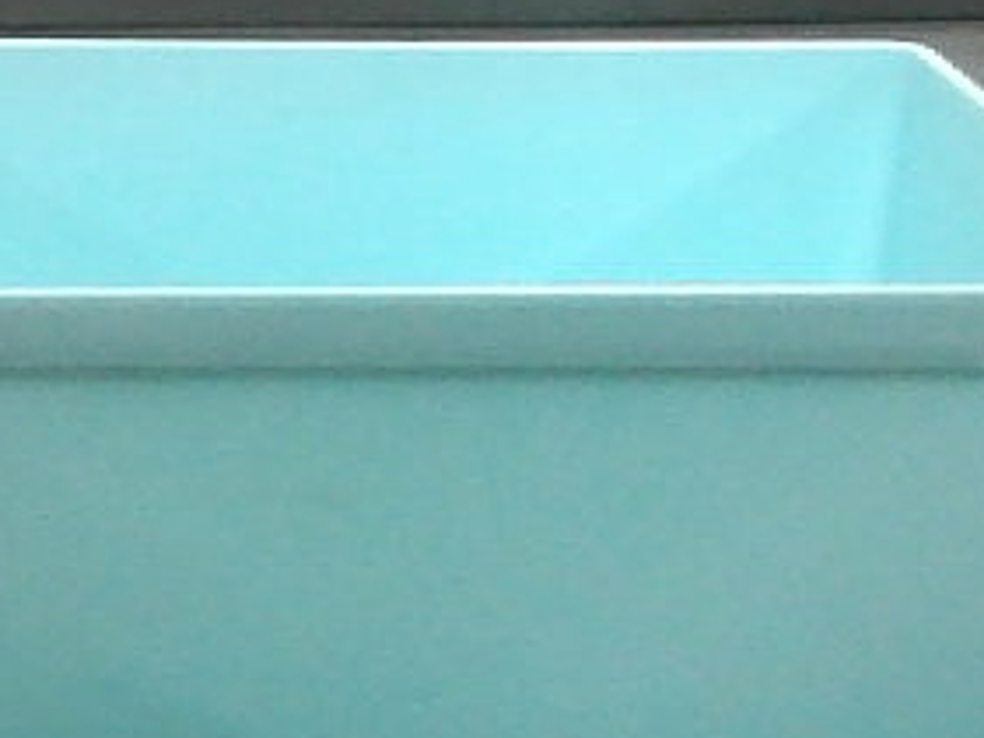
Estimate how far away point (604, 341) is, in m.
0.277
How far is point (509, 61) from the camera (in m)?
0.494
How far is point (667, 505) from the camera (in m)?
0.293
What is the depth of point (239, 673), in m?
0.311
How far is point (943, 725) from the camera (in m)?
0.306
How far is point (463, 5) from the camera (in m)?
1.099
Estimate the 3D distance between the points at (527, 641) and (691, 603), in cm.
3.0
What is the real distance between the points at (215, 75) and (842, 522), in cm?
27.7
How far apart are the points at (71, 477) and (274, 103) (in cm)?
23.2
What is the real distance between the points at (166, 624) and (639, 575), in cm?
8.4
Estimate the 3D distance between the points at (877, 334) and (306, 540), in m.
0.102
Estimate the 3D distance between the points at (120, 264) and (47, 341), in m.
0.240
